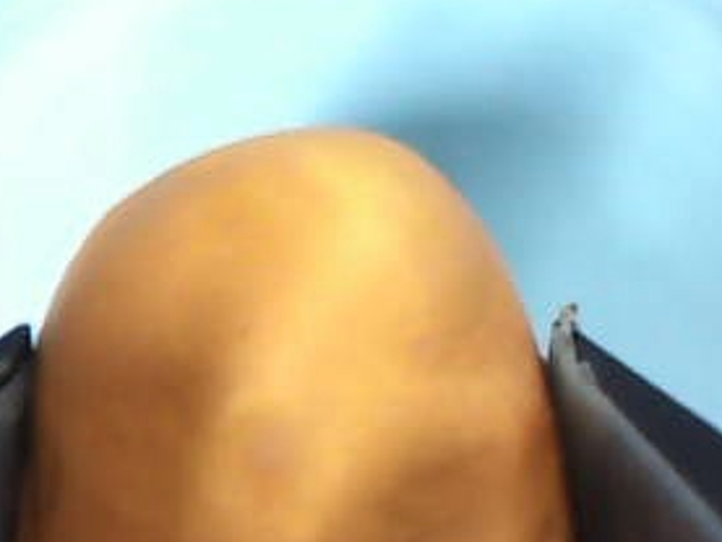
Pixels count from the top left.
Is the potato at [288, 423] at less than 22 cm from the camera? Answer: yes
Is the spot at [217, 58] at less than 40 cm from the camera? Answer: yes
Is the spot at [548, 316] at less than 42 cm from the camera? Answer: yes
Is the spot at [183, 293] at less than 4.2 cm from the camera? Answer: no
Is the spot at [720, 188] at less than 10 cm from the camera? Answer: no
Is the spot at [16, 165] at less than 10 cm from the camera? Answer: no
